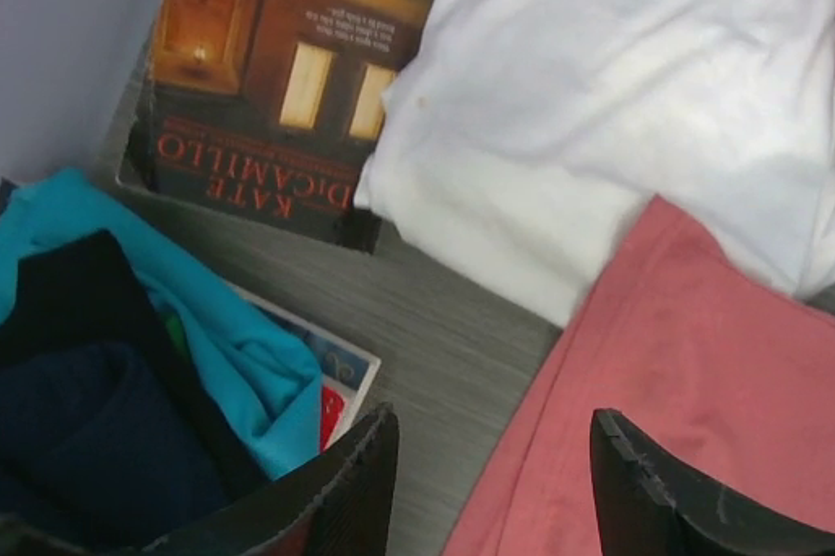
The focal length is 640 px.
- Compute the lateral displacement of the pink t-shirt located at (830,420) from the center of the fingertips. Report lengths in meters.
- right 0.174 metres
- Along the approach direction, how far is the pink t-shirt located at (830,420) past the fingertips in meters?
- ~0.101 metres
